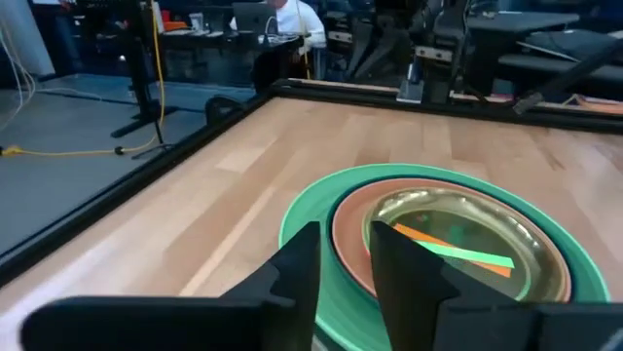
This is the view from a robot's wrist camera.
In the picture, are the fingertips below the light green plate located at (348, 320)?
no
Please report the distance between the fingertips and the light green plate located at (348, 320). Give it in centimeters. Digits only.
11.8
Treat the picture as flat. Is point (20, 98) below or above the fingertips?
above
